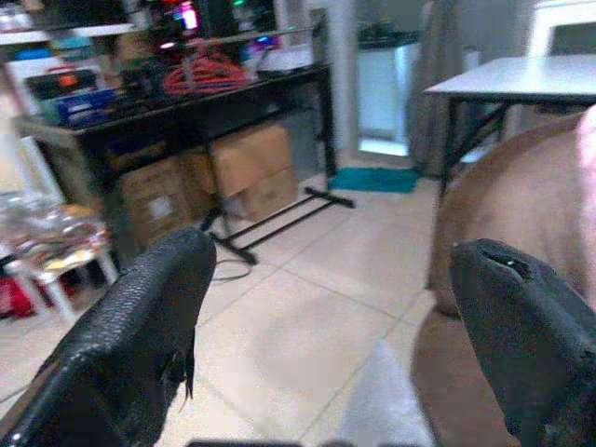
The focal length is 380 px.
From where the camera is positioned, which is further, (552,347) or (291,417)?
(291,417)

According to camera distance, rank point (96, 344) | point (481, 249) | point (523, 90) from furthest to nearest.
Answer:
point (523, 90)
point (481, 249)
point (96, 344)

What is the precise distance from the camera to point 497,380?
0.08 metres

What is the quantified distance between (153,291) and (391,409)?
646 millimetres

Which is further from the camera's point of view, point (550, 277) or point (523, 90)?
point (523, 90)

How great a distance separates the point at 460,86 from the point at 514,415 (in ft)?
3.73

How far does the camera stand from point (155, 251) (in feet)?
0.26

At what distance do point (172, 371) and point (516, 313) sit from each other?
0.07 meters

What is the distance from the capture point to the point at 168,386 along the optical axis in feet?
0.23

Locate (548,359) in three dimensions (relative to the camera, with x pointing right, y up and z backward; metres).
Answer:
(0.042, -0.024, -0.065)

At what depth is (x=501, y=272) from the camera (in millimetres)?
80

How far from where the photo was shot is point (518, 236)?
696 millimetres

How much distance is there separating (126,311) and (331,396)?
1098 millimetres

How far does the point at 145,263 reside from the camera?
7.5 centimetres

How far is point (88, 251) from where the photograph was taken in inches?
53.20

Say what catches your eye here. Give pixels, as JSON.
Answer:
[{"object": "dark shelf", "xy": [186, 98]}]

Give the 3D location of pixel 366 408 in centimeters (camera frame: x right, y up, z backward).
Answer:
(10.5, -31.4, -63.6)

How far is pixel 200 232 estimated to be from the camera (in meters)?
0.09
